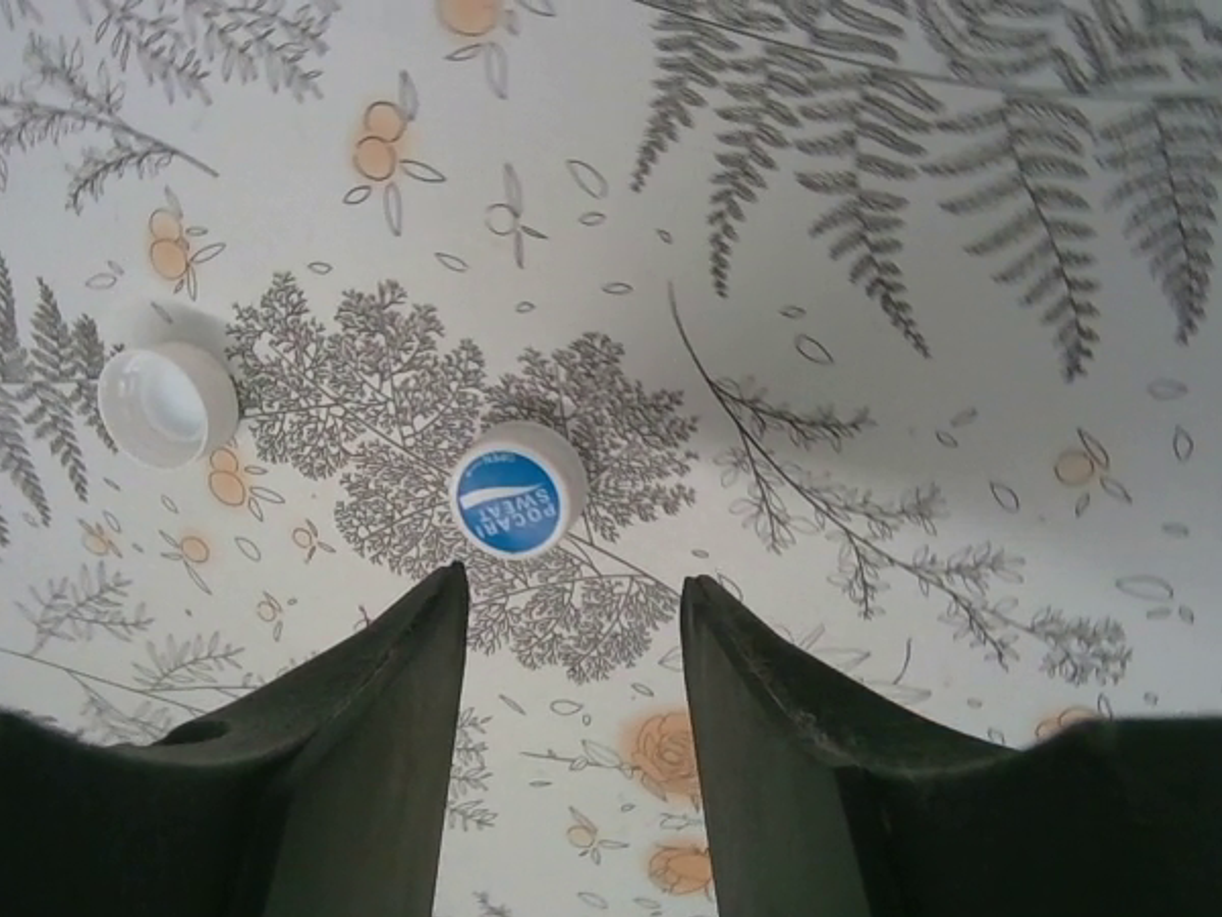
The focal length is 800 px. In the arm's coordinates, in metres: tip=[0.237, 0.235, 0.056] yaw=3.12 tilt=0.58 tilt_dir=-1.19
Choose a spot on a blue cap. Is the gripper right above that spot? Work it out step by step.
Blue cap: at (518, 496)
Spot straight below the gripper: (623, 505)
Gap right in the picture ≈ -0.020 m
Gap up in the picture ≈ 0.007 m
Picture right, in the arm's axes = (cos(yaw), sin(yaw)) = (cos(3.12), sin(3.12)) = (-1.000, 0.022)
Picture up, in the arm's axes = (-sin(yaw), cos(yaw)) = (-0.022, -1.000)
Move = gap right * picture right + gap up * picture up = -0.020 * (-1.000, 0.022) + 0.007 * (-0.022, -1.000) = (0.020, -0.007) m
New position = tip + move = (0.237, 0.235) + (0.020, -0.007) = (0.257, 0.228) m
Length of the move = sqrt(0.020^2 + (-0.007)^2) = 0.021 m
Lined up (within 0.02 m)? 0.021 >= 0.02, so no
